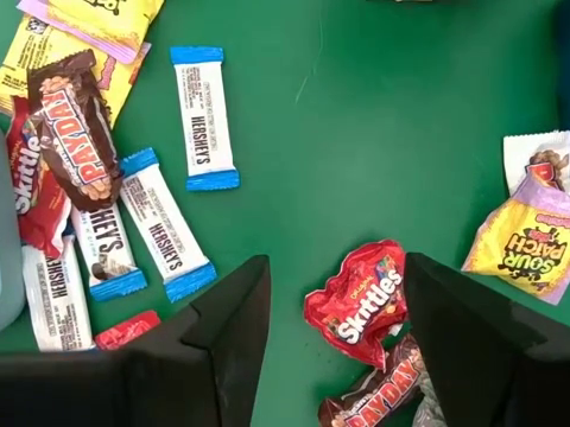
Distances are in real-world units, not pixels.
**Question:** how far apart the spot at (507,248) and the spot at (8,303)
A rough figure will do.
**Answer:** About 30 cm

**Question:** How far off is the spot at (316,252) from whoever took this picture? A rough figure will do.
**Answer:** About 26 cm

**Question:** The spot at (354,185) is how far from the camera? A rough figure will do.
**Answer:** About 26 cm

